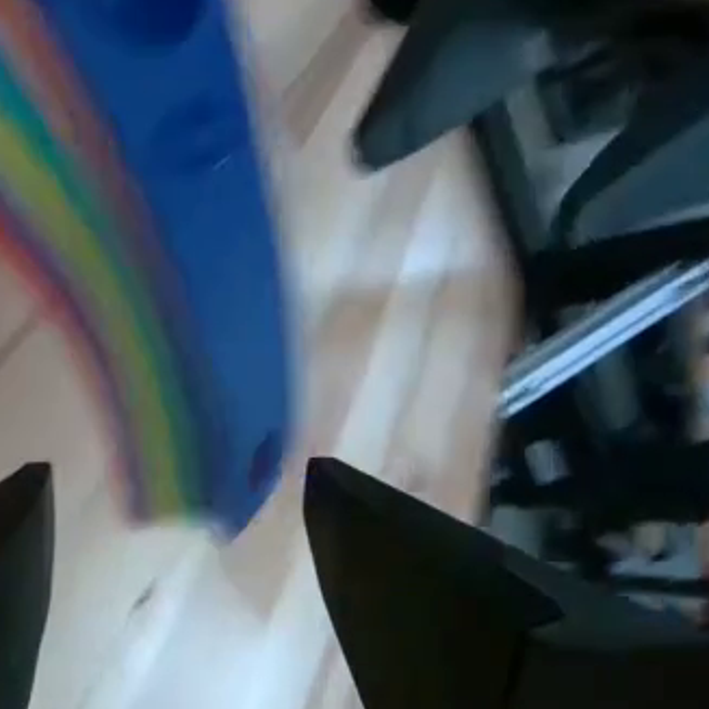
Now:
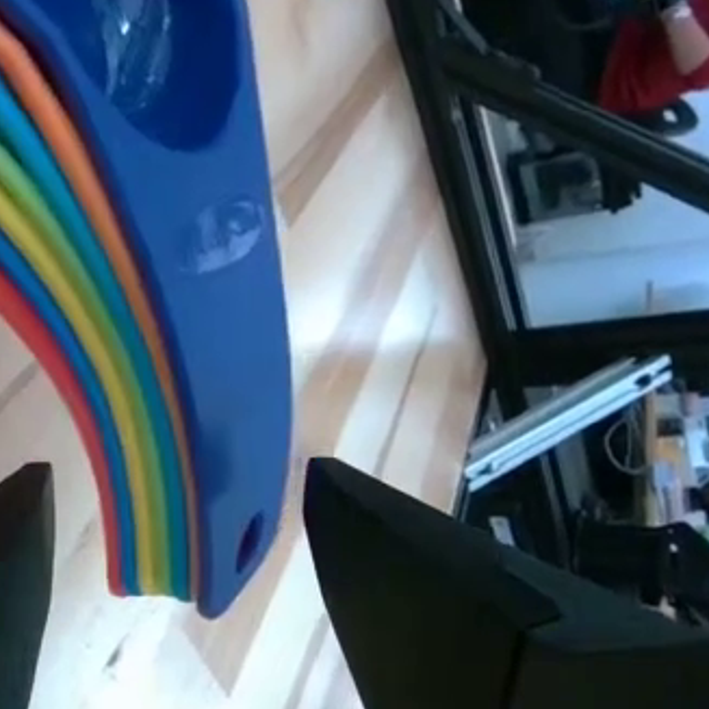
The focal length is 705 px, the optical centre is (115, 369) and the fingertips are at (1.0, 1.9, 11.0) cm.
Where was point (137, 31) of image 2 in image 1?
out of view
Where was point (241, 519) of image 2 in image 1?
[253, 438]
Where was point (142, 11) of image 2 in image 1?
out of view
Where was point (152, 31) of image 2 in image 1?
out of view
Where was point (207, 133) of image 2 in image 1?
[181, 25]
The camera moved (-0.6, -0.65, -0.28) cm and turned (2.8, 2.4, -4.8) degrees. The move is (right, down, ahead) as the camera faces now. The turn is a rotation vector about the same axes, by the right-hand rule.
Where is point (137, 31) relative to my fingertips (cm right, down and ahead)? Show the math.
In image 1: out of view, so can't triangulate
Depth: about 9.8 cm
Right of the camera = (x - centre x) * depth / focal length = (137 - 115) * 9.8 / 705 = 0.3 cm
Down from the camera = (y - centre y) * depth / focal length = (31 - 369) * 9.8 / 705 = -4.7 cm
From the fingertips = (right, down, depth) - fingertips = (0.3, -4.7, 9.8) - (1.0, 1.9, 11.0) = (-0.7, -6.6, -1.2) cm
Between the fingers? no
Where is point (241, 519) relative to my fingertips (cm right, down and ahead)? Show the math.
In image 1: (253, 438)
Lens distortion: small
Corrected for the turn = (253, 438) rotated by (-2.8, -2.4, 4.8) degrees = (216, 482)
Shift in y = 482 - 519 = -37 px
Pixels from centre = 482 - 369 = 113 px
Depth = (focal length * move down - pixels from centre * move ahead) / shift = (705 * (-0.65) - 113 * (-0.28)) / (-37) = (-458.25 - (-31.64)) / (-37) = -426.61 / (-37) = 11.5 cm
Right of the camera = (x - centre x) * depth / focal length = (241 - 115) * 11.5 / 705 = 2.1 cm
Down from the camera = (y - centre y) * depth / focal length = (519 - 369) * 11.5 / 705 = 2.4 cm
From the fingertips = (right, down, depth) - fingertips = (2.1, 2.4, 11.5) - (1.0, 1.9, 11.0) = (1.1, 0.5, 0.5) cm
Between the fingers? yes
